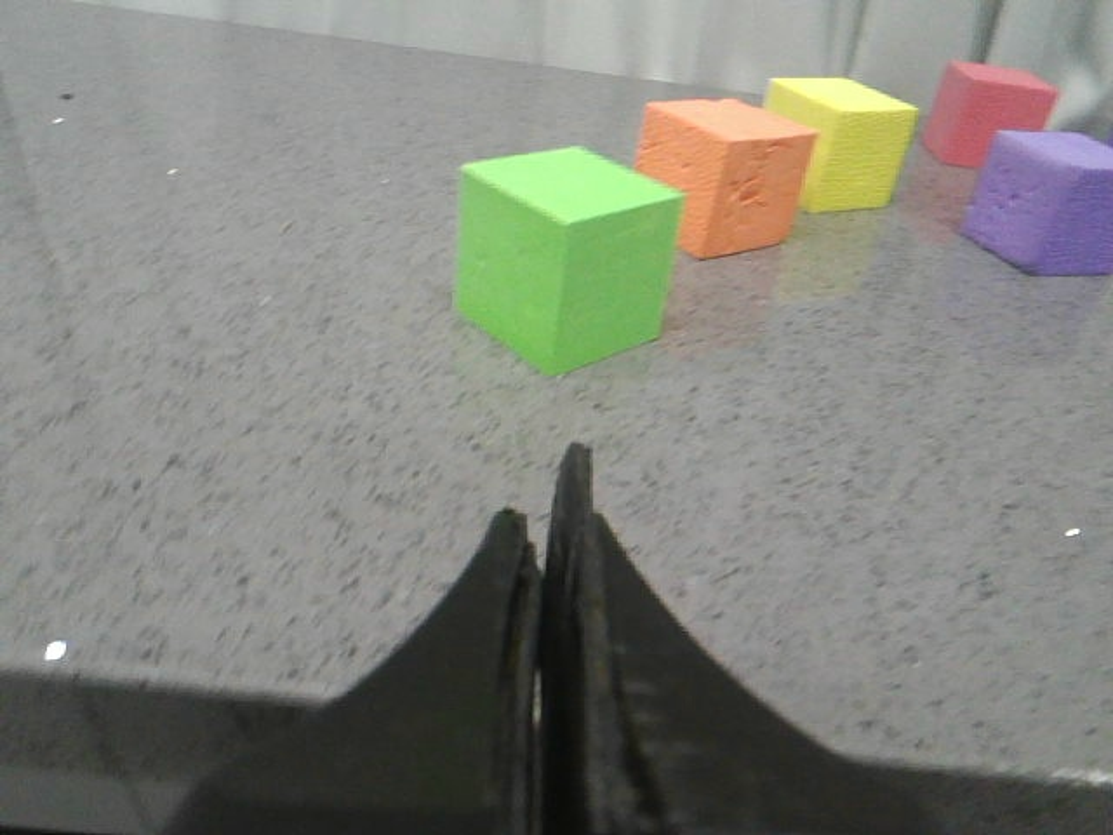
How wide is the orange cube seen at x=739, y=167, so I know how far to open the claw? It's about 8.4 cm across.
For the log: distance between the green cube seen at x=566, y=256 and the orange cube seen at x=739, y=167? Roughly 15.2 cm in a straight line.
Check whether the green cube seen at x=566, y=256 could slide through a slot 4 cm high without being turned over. no
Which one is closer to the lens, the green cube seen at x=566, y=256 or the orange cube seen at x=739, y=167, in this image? The closer one is the green cube.
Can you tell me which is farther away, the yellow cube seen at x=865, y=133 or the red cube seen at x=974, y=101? That would be the red cube.
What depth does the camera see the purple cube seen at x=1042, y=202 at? The depth is 44.1 cm.
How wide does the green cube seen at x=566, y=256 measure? Close to 8.1 cm.
